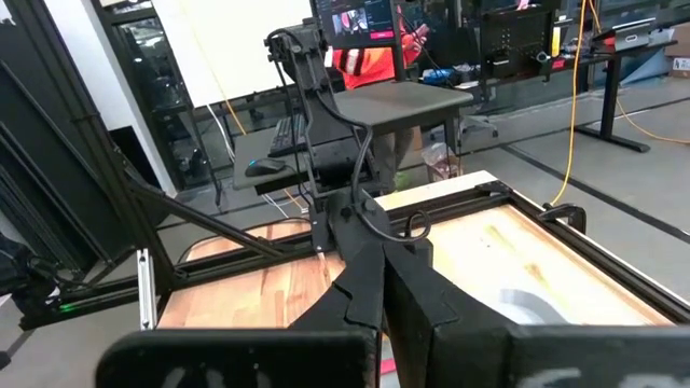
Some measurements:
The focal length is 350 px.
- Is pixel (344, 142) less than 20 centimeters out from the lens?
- No.
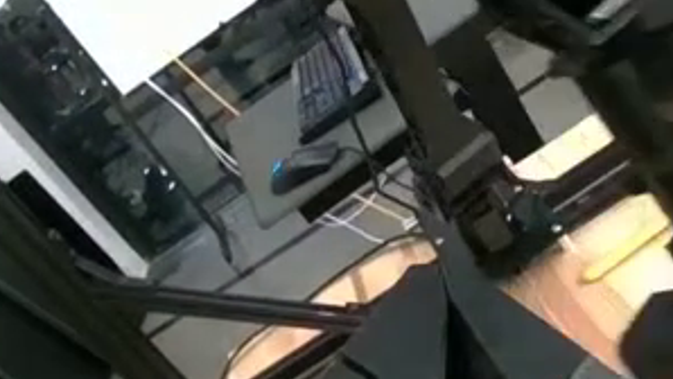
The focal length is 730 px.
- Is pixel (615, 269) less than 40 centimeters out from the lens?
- No.
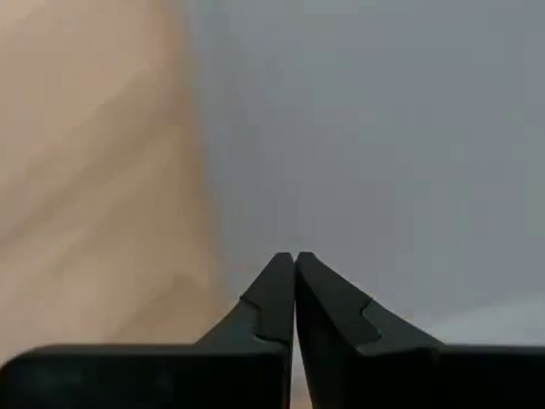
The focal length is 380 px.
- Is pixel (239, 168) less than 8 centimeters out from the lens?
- No.
